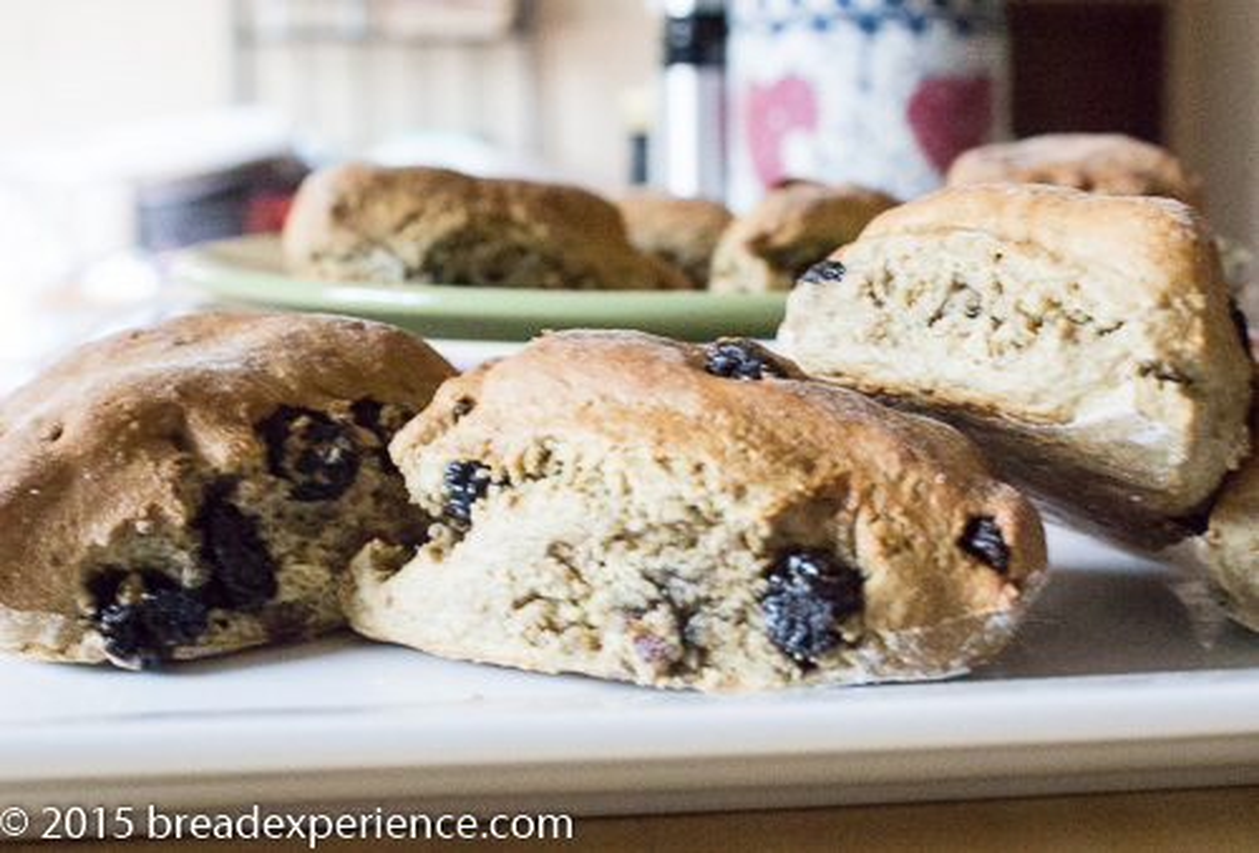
the scone near column 696, row 524 distance from viewpoint:
28 centimetres
